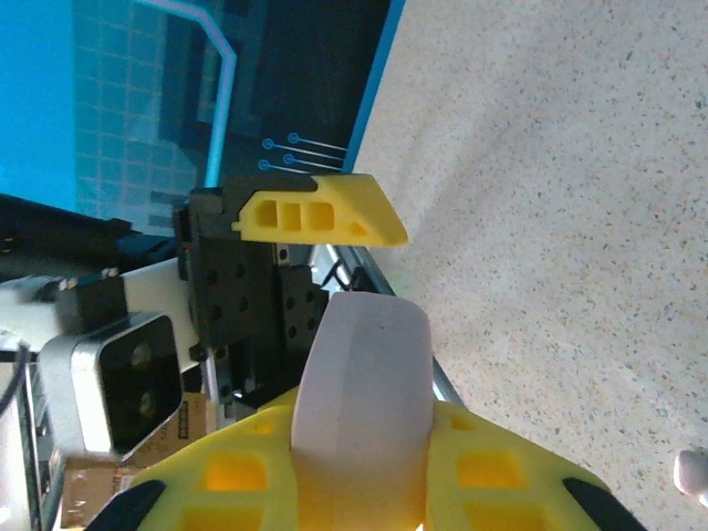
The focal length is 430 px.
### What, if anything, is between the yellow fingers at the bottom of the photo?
A smooth, pale pinkish-white rounded object

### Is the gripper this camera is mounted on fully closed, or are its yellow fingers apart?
Partly open, fingers apart

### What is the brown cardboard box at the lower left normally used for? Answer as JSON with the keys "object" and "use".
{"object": "cardboard box", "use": "storing or shipping things"}

### The pale pink charging case @ (364, 366) closer than 2 inches to the lens?
no

